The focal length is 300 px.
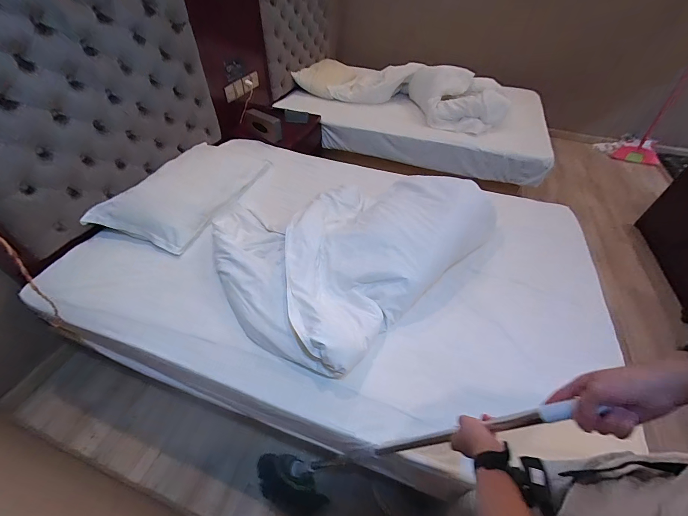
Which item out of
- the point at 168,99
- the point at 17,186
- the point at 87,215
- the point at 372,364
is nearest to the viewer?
the point at 372,364

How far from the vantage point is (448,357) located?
981 mm

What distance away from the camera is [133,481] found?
3.769ft

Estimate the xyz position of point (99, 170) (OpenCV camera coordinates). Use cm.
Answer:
(-109.6, -39.3, 134.9)

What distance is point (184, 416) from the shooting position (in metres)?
1.316

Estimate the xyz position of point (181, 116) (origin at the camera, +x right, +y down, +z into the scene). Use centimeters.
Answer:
(-96.7, -84.2, 178.9)

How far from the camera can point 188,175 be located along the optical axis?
161.2 cm

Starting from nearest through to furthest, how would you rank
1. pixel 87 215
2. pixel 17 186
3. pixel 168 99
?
pixel 17 186, pixel 87 215, pixel 168 99

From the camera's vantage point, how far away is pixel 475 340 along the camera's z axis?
3.410ft

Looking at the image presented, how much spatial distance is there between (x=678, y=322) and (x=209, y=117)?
10.641 feet

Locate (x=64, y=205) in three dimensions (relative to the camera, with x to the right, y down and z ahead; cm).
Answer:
(-114.1, -21.6, 122.8)

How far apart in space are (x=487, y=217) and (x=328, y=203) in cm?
73.8

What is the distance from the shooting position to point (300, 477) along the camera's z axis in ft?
3.678

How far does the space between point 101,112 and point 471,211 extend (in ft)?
5.517

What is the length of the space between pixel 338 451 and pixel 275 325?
43.8 cm

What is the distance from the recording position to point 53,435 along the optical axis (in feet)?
4.099

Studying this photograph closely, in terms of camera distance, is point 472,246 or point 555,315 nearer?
point 555,315

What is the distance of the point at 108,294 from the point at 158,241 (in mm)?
273

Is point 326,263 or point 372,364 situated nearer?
point 372,364

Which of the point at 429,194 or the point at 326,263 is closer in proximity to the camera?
the point at 326,263

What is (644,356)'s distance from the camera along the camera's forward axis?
5.837 ft

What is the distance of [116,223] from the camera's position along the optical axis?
1317 mm

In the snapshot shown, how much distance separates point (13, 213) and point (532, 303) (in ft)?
6.469
